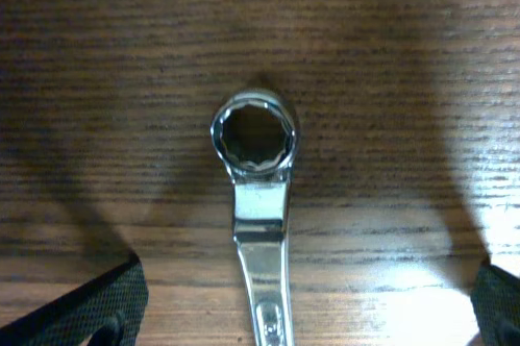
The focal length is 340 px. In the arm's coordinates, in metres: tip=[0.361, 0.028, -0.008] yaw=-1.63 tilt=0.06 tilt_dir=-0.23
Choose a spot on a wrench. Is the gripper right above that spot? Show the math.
Wrench: pixel (260, 168)
Going straight down, the gripper lands at: (307, 275)
Offset right in the image ≈ -0.010 m
Offset up in the image ≈ 0.037 m
Image right, in the arm's axes = (cos(yaw), sin(yaw)) = (cos(-1.63), sin(-1.63)) = (-0.059, -0.998)
Image up, in the arm's axes = (-sin(yaw), cos(yaw)) = (0.998, -0.059)
Move = offset right * image right + offset up * image up = -0.010 * (-0.059, -0.998) + 0.037 * (0.998, -0.059) = (0.038, 0.008) m
Goal = tip + move = (0.361, 0.028) + (0.038, 0.008) = (0.399, 0.036) m
Distance to move = sqrt(0.038^2 + 0.008^2) = 0.039 m
Lined up (within 0.02 m)? 0.039 >= 0.02, so no
